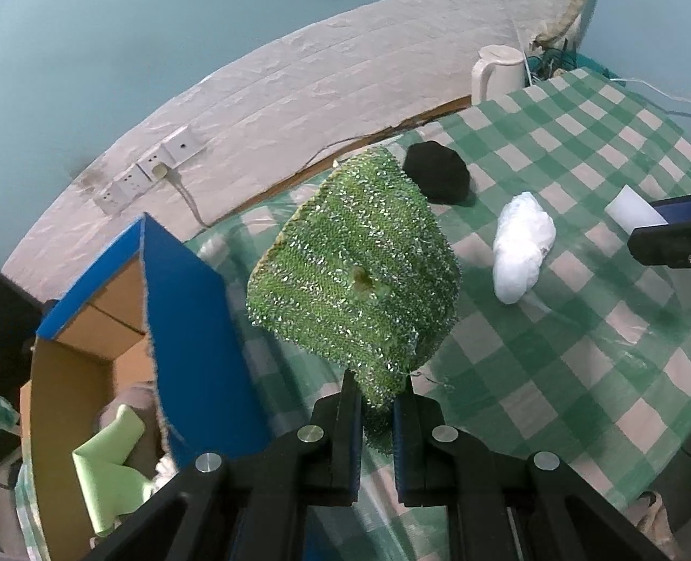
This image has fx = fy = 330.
Relative to the camera, the surface at (275, 174) sits at a depth of 88.7 centimeters.
The additional distance from the camera to the surface at (273, 338), beyond the surface at (538, 331), is 4.1 centimeters.
The extra depth of the surface at (372, 25) over the surface at (610, 489) is 50.0 centimeters.
Between the surface at (433, 262) and the surface at (404, 28), the one that lies farther from the camera is the surface at (404, 28).
Taking depth into account, the surface at (273, 338) and the surface at (610, 489) are 27.9 centimeters apart.
